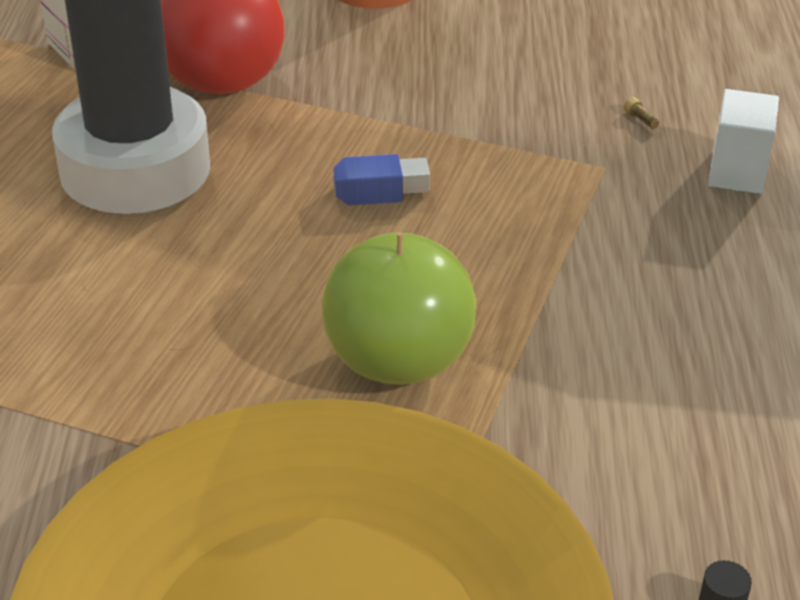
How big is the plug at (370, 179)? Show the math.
True span ≈ 4.8 cm
Opposite edges: (334, 182), (429, 176)
Apparent span = √((429 - 334)² + (182 - 176)²) = 95 px
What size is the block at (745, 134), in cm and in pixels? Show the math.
True span ≈ 5.0 cm
Opposite edges: (736, 189), (752, 93)
Apparent span = √((752 - 736)² + (189 - 93)²) = 97 px
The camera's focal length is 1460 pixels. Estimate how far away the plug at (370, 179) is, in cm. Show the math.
Depth = focal length · true span / apparent span = 1460 · 4.8 / 95 = 73.8 cm
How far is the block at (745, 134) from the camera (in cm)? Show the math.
Depth = focal length · true span / apparent span = 1460 · 5.0 / 97 = 75.3 cm
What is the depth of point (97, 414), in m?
0.628
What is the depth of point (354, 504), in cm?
58.2
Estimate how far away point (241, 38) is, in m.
0.781
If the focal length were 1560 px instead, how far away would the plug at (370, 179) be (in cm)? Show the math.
Depth = focal length · true span / apparent span = 1560 · 4.8 / 95 = 78.8 cm
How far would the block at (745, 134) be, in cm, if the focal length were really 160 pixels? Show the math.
Depth = focal length · true span / apparent span = 160 · 5.0 / 97 = 8.2 cm
